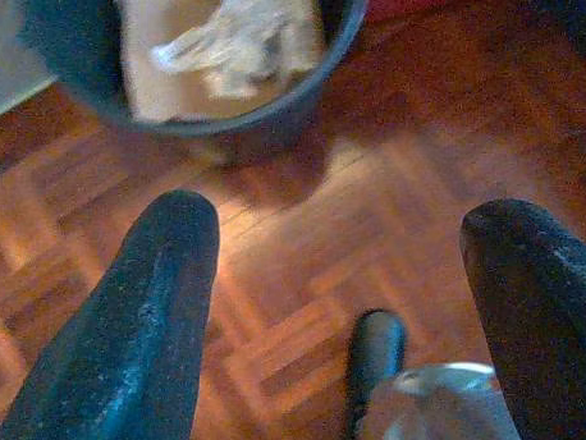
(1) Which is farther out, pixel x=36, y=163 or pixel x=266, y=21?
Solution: pixel x=36, y=163
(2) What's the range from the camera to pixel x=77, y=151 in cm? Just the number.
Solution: 72.4
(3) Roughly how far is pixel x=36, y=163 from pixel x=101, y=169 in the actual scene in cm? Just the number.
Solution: 9.6
